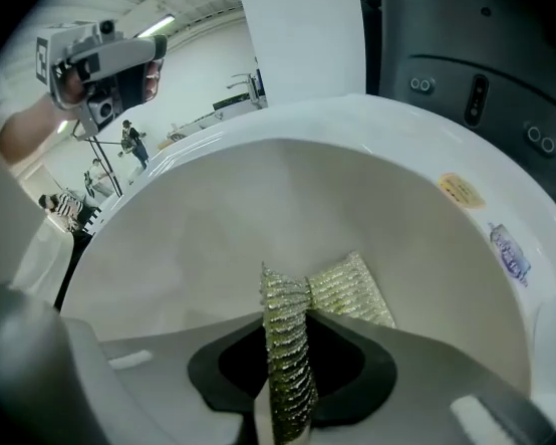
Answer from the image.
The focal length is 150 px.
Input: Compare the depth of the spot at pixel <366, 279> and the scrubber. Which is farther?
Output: the spot at pixel <366, 279>
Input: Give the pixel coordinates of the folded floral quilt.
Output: I don't see any folded floral quilt in this image.
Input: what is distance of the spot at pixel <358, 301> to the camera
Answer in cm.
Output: ~9.4 cm
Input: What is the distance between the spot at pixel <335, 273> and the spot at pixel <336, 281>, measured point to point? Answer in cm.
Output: ~0.6 cm
